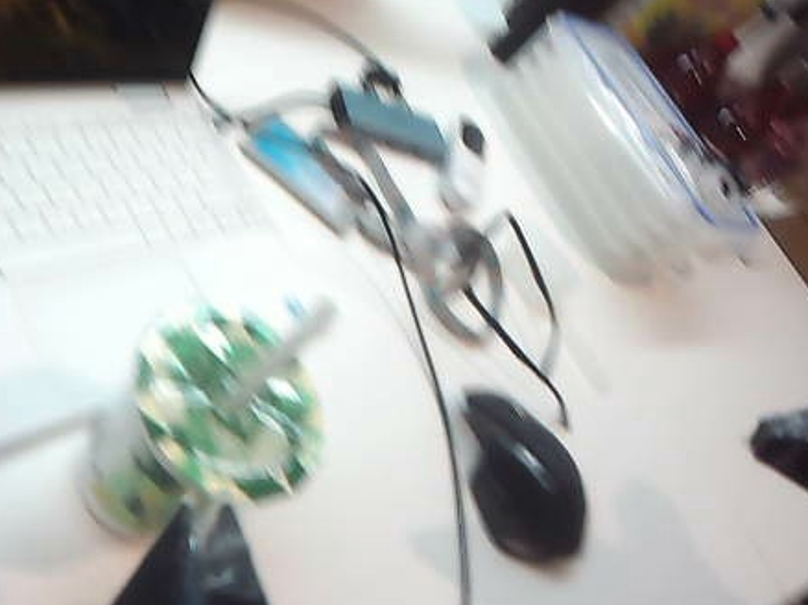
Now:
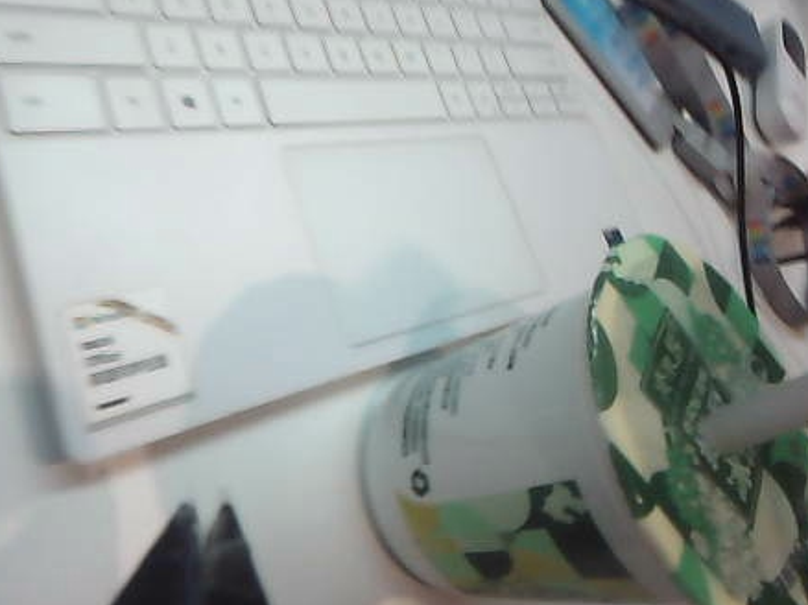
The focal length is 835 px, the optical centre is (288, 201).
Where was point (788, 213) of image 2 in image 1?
[456, 260]
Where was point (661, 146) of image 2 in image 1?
[344, 232]
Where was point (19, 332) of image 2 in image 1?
out of view
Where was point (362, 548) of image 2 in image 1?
[80, 527]
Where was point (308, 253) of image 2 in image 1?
[32, 352]
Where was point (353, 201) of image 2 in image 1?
[67, 314]
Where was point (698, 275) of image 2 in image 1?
[233, 316]
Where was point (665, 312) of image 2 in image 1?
[199, 340]
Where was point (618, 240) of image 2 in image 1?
[296, 304]
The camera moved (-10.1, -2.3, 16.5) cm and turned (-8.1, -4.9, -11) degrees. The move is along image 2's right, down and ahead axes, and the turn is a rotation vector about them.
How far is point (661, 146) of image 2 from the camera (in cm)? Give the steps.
Same point in image 1: (344, 232)
Lens distortion: small
With the camera's turn undone = (344, 232) rotated by (8.1, 4.9, 11) degrees = (421, 131)
Shift in x = 421 - 661 = -240 px
Pixels from centre = 421 - 288 = 133 px
Depth = (focal length * move right - pixels from centre * move ahead) / shift = (835 * (-10.1) - 133 * 16.5) / (-240) = (-8433.5 - 2194.5) / (-240) = -10628 / (-240) = 44.3 cm
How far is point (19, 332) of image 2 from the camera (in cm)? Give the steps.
Same point in image 1: out of view, so can't triangulate
Depth by eye ~ 19.8 cm
